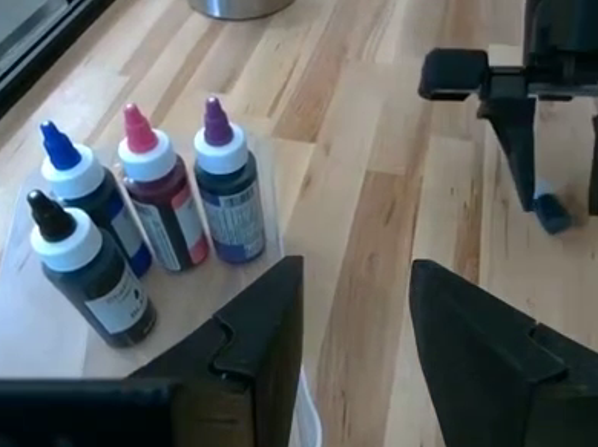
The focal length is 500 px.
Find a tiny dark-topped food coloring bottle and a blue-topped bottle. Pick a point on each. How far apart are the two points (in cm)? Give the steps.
Tiny dark-topped food coloring bottle: at (83, 267), depth ≈ 23.5 cm
Blue-topped bottle: at (80, 179), depth ≈ 25.7 cm
Gap across the image ≈ 4.4 cm
Depth gap = 25.7 − 23.5 = 2.2 cm
Distance = √(gap across the image² + depth gap²) = √(4.4² + 2.2²) = 4.9 cm
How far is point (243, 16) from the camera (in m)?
0.529
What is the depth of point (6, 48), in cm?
206.8
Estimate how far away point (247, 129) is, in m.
0.420
